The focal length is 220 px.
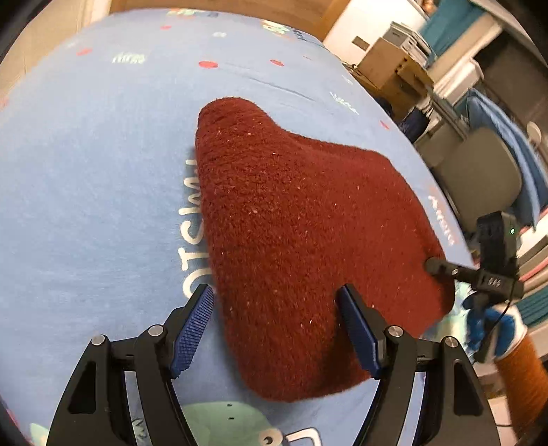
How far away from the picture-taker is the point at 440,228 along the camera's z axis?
0.456m

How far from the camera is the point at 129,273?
159mm

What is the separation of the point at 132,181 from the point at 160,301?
0.136 m

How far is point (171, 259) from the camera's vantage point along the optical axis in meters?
0.182

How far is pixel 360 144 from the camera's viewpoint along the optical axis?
1.494ft

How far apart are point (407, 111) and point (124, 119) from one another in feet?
7.171

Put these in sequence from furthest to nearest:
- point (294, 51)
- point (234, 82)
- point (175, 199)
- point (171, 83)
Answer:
point (294, 51)
point (234, 82)
point (171, 83)
point (175, 199)

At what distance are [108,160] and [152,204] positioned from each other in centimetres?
9.4

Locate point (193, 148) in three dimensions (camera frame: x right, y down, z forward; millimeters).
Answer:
(-104, -98, 254)

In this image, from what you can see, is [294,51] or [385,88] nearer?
[294,51]

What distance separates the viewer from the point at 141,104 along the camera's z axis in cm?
25.6

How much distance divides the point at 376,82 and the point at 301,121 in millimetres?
1622

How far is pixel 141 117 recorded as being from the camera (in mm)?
244

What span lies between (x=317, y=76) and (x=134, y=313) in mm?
823

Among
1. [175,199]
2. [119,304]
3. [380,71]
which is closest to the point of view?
[119,304]

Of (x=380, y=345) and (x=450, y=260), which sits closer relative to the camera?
(x=380, y=345)

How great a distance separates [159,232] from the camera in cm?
18.9

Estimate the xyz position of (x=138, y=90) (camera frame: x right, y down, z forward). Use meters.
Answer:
(-0.239, -0.236, 0.268)

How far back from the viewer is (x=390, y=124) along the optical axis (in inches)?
27.82

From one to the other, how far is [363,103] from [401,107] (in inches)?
52.30

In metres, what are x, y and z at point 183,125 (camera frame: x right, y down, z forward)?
(-0.129, -0.140, 0.265)

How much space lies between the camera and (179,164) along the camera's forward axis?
9.21 inches

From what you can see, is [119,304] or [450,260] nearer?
[119,304]
